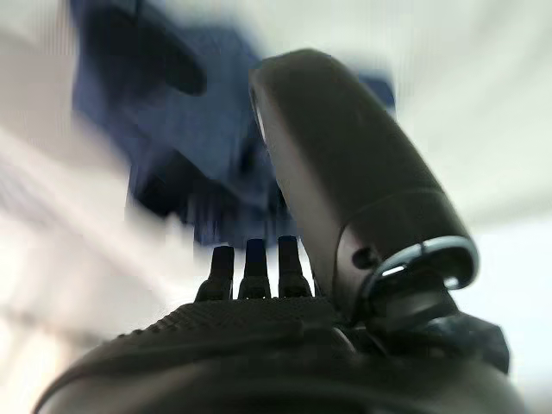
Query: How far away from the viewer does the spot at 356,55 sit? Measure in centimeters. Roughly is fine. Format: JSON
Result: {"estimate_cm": 22}
